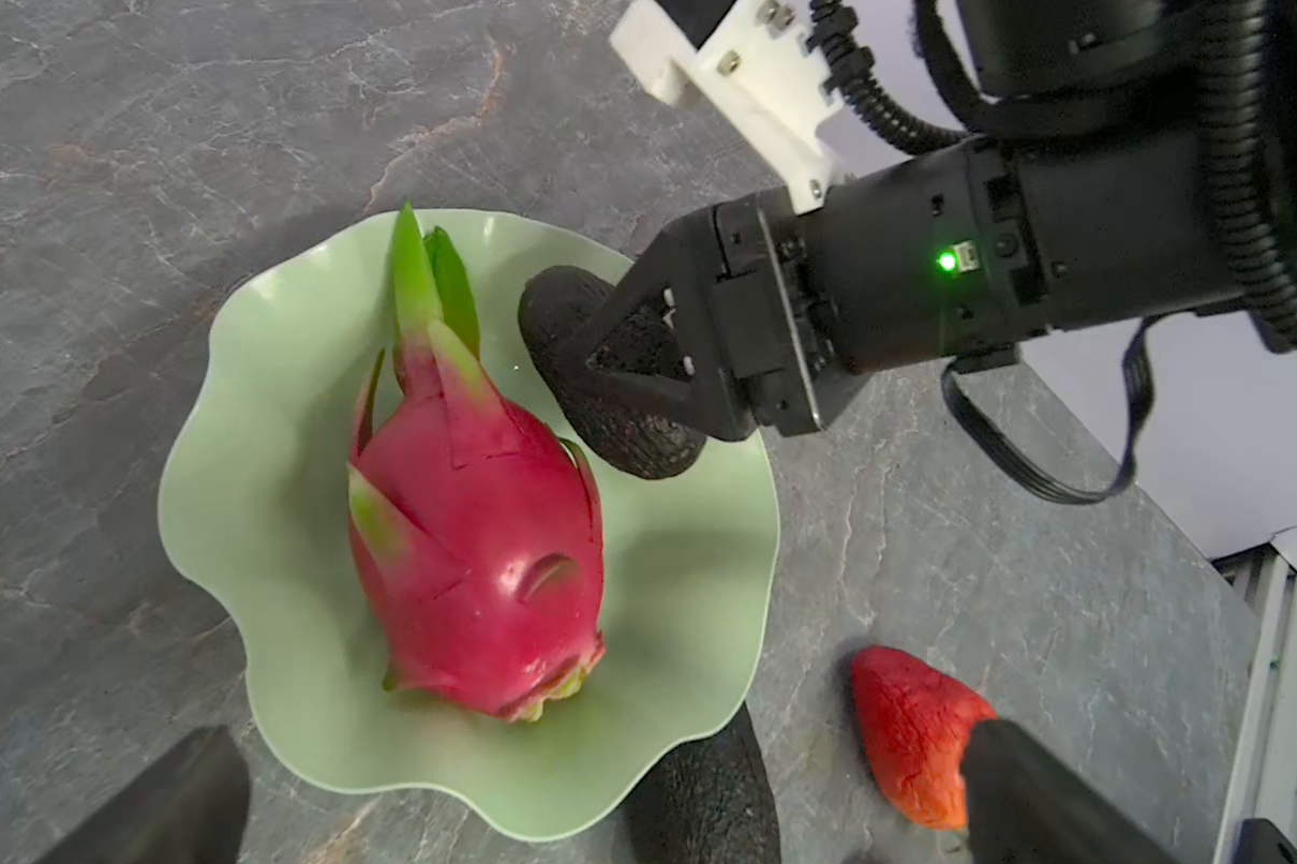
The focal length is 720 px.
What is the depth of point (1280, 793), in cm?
41.8
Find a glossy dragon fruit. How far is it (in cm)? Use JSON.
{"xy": [472, 491], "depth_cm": 22.6}
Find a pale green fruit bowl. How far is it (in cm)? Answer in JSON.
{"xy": [257, 464], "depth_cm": 25.2}
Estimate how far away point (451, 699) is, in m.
0.233
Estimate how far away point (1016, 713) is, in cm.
37.5
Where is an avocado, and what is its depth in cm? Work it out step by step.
Pixel: (700, 808)
Edge pixels: (634, 854), (776, 817)
Size in pixels = √((776 − 634)² + (854 − 817)²) = 147 px
True size ≈ 5.2 cm
Distance = focal length × true size ÷ size in pixels = 720 × 5.2 ÷ 147 = 25.5 cm
